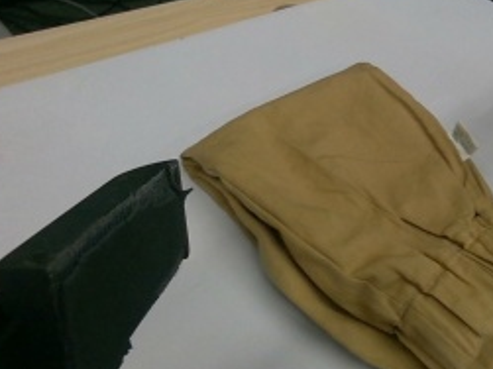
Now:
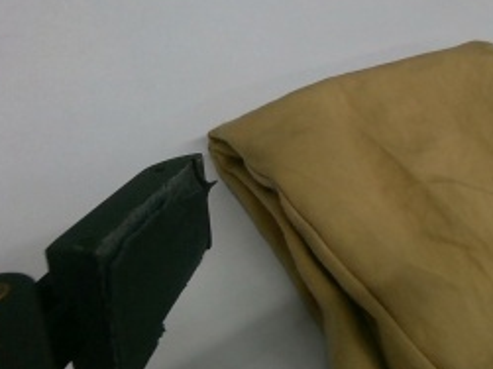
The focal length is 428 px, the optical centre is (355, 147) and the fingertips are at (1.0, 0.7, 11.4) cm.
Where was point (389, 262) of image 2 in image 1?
[294, 206]
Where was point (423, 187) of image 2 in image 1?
[314, 163]
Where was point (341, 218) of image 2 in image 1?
[258, 184]
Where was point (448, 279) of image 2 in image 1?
[332, 211]
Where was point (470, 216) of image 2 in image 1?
[345, 175]
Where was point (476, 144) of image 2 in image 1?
[357, 131]
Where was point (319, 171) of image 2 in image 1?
[245, 162]
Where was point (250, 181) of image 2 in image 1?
[206, 176]
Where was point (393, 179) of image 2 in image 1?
[298, 161]
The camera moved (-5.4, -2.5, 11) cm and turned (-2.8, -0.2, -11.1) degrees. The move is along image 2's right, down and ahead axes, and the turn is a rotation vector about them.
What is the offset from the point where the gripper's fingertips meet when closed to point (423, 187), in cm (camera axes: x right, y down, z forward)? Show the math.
Same point in image 1: (314, 163)
Lens distortion: small
With the camera's turn undone = (314, 163) rotated by (2.8, 0.2, 11.1) degrees = (315, 134)
Shift in x = 315 - 423 = -108 px
Pixels from centre = 315 - 355 = -40 px
Depth = (focal length * move right - pixels from centre * move ahead) / shift = (428 * (-5.4) - (-40) * 11) / (-108) = (-2311.2 - (-440)) / (-108) = -1871.2 / (-108) = 17.3 cm
Right of the camera = (x - centre x) * depth / focal length = (423 - 355) * 17.3 / 428 = 2.7 cm
Down from the camera = (y - centre y) * depth / focal length = (187 - 147) * 17.3 / 428 = 1.6 cm
From the fingertips = (right, down, depth) - fingertips = (2.7, 1.6, 17.3) - (1.0, 0.7, 11.4) = (1.7, 0.9, 5.9) cm
Is that point where the fingertips would close? no
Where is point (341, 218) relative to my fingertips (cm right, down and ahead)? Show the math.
Same point in image 1: (258, 184)
Lens distortion: small
With the camera's turn undone = (258, 184) rotated by (2.8, 0.2, 11.1) degrees = (256, 144)
Shift in x = 256 - 341 = -85 px
Pixels from centre = 256 - 355 = -99 px
Depth = (focal length * move right - pixels from centre * move ahead) / shift = (428 * (-5.4) - (-99) * 11) / (-85) = (-2311.2 - (-1089)) / (-85) = -1222.2 / (-85) = 14.4 cm
Right of the camera = (x - centre x) * depth / focal length = (341 - 355) * 14.4 / 428 = -0.5 cm
Down from the camera = (y - centre y) * depth / focal length = (218 - 147) * 14.4 / 428 = 2.4 cm
From the fingertips = (right, down, depth) - fingertips = (-0.5, 2.4, 14.4) - (1.0, 0.7, 11.4) = (-1.5, 1.7, 3.0) cm
Is that point where the fingertips would close? no
